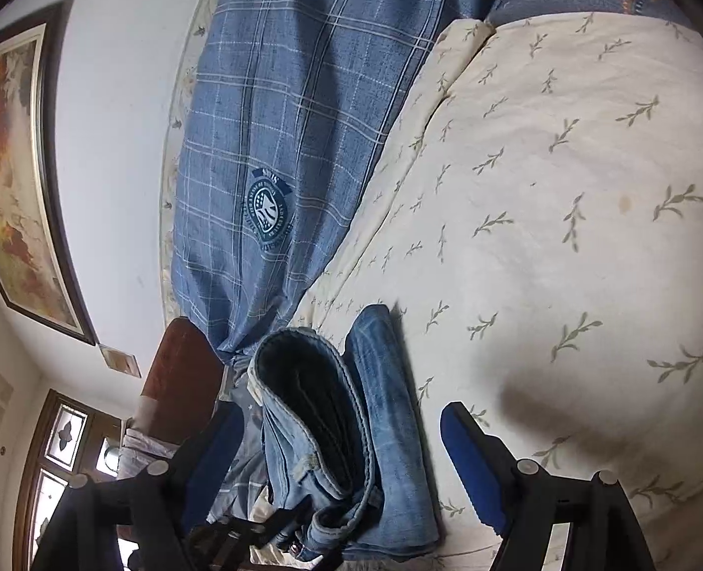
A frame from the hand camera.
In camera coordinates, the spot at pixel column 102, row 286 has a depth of 43 inches.
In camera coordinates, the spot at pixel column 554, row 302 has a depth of 4 inches.
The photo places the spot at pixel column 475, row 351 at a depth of 6 inches.
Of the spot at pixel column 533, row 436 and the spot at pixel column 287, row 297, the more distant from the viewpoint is the spot at pixel column 287, row 297.
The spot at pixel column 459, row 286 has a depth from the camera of 7 inches.
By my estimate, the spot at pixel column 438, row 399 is 7 inches from the camera.
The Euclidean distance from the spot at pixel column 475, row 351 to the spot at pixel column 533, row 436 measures 2 inches.
